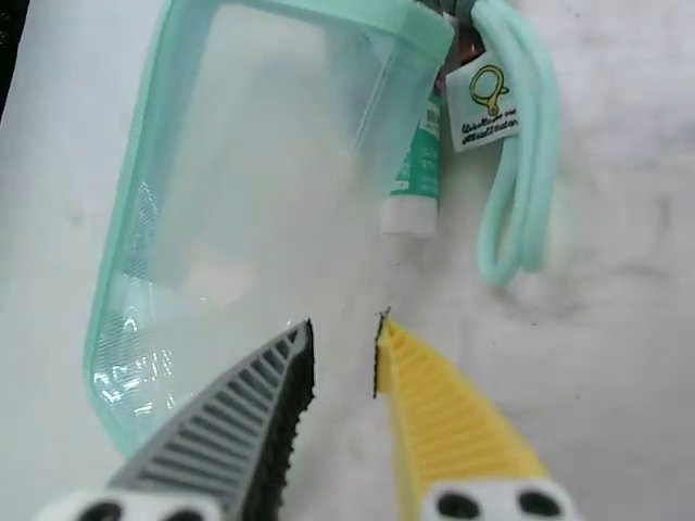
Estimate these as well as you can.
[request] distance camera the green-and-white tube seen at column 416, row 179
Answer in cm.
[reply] 16.5 cm
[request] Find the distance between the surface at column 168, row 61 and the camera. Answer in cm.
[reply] 20.3 cm
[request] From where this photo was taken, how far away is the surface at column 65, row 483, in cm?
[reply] 27.1 cm
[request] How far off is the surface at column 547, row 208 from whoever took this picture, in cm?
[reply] 14.2 cm
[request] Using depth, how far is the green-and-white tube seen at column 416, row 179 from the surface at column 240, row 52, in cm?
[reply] 10.5 cm
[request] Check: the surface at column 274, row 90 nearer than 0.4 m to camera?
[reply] Yes
